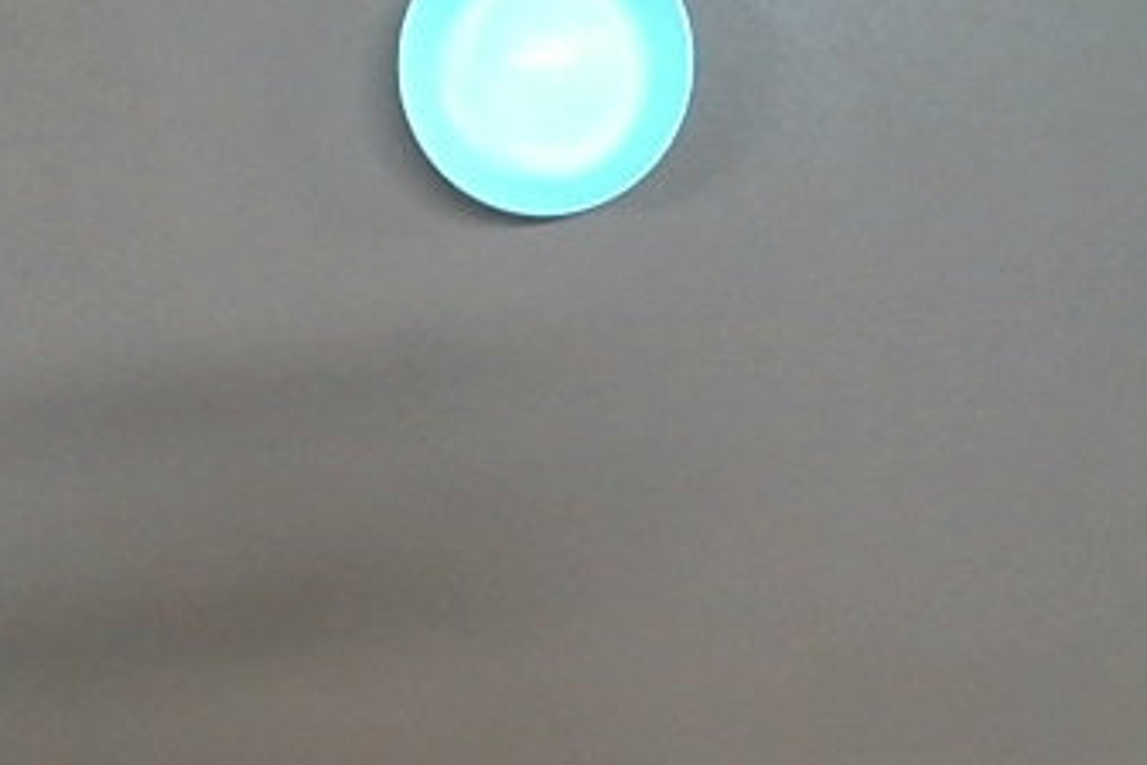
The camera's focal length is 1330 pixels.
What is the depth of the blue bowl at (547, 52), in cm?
56.0
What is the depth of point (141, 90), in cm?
58.3
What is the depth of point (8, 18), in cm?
57.7
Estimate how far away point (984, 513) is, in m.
0.61
